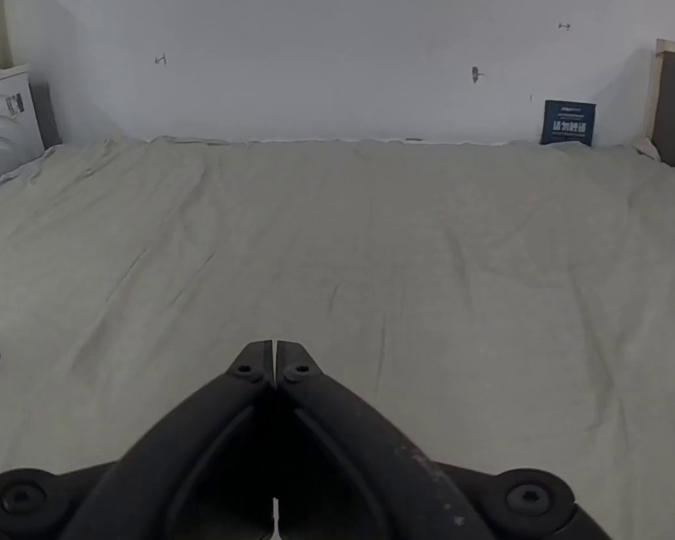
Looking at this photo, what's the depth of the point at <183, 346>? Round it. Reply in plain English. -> The range from the camera to the point at <183, 346> is 37 centimeters.
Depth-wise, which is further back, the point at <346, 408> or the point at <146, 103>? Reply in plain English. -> Comparing the point at <146, 103> and the point at <346, 408>, the more distant object is the point at <146, 103>.
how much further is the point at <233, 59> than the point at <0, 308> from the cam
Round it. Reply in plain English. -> The front-to-back separation from the point at <0, 308> back to the point at <233, 59> is 56 centimeters.
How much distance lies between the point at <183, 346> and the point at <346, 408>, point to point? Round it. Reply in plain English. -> A straight line from the point at <183, 346> to the point at <346, 408> would be 33 centimeters long.
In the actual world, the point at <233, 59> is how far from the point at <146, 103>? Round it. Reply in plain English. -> Taking depth into account, the point at <233, 59> and the point at <146, 103> are 38 centimeters apart.
